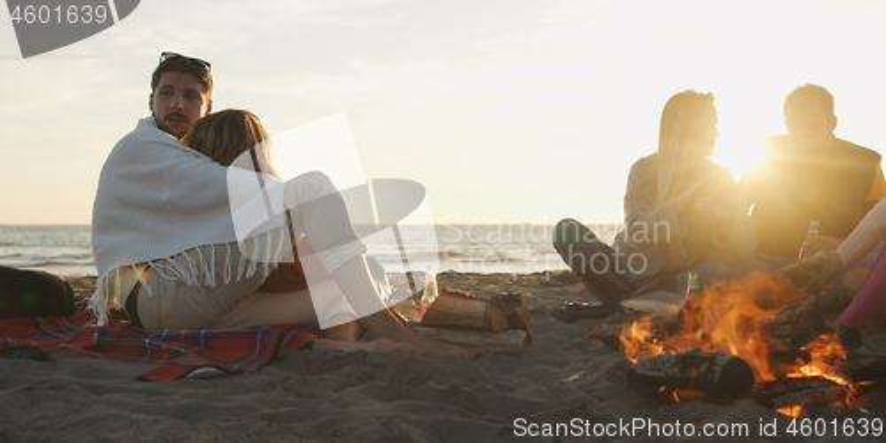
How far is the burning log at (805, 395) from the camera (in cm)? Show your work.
Edges: (752, 395), (847, 389)
Actual span: about 33.0 cm
Span in the image = sqrt((847 - 752)^2 + (395 - 389)^2) = 95 px
Focal length: about 520 px
Distance = focal length * actual span / span in the image = 520 * 33.0 / 95 = 180.6 cm
